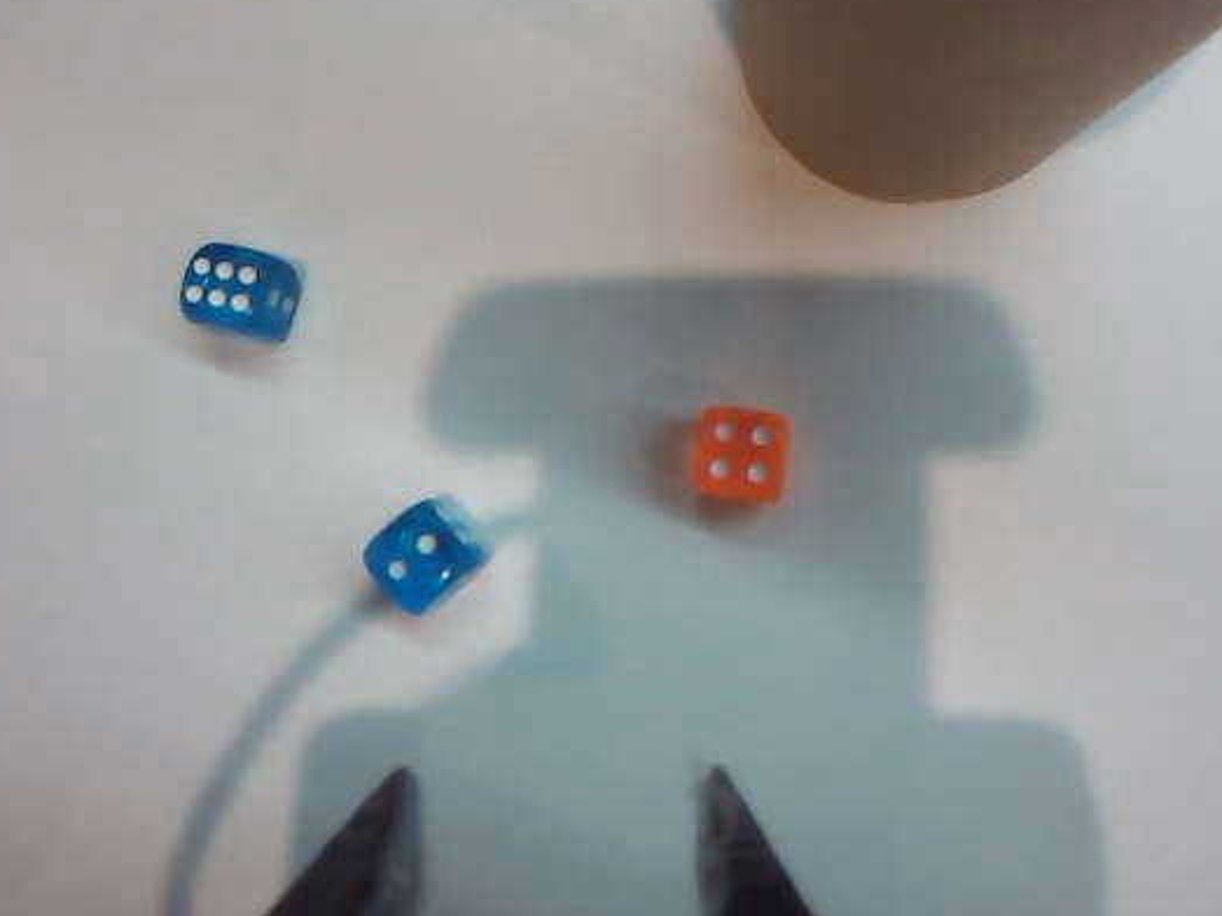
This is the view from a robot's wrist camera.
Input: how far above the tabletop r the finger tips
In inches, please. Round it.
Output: 2 inches
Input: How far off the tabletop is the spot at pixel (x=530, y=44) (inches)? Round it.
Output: 0 inches
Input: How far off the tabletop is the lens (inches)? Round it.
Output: 6 inches
